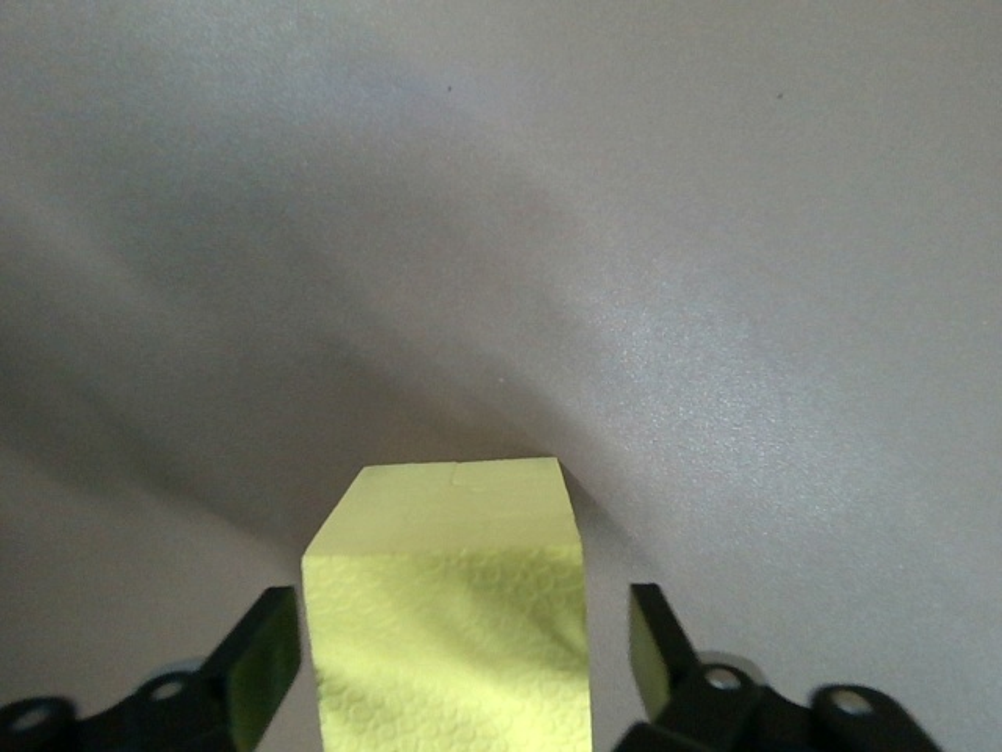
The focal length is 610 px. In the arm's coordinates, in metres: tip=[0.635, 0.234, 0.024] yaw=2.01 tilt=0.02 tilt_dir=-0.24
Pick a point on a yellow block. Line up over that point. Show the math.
Yellow block: at (453, 611)
Spot straight below the gripper: (464, 599)
Error right in the image ≈ 0.002 m
Error up in the image ≈ 0.018 m
Image right, in the arm's axes = (cos(yaw), sin(yaw)) = (cos(2.01), sin(2.01)) = (-0.425, 0.905)
Image up, in the arm's axes = (-sin(yaw), cos(yaw)) = (-0.905, -0.425)
Move = error right × image right + error up × image up = 0.002 × (-0.425, 0.905) + 0.018 × (-0.905, -0.425) = (-0.017, -0.006) m
Target = tip + move = (0.635, 0.234) + (-0.017, -0.006) = (0.618, 0.228) m
Distance to move = √((-0.017)² + (-0.006)²) = 0.018 m
Lined up already (within 0.02 m)? 0.018 < 0.02, so yes
